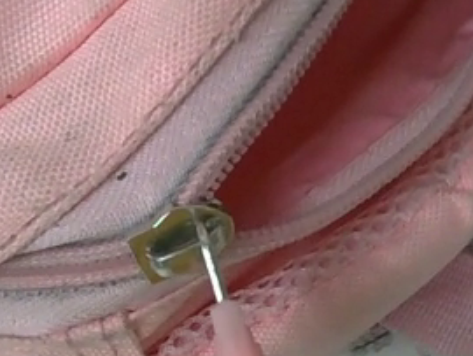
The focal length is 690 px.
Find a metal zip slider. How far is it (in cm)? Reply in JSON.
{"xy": [170, 248], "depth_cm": 9.1}
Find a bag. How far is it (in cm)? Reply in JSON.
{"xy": [14, 34], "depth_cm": 8.5}
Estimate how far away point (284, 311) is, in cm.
12.2
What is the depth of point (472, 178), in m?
0.122
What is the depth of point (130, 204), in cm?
9.0
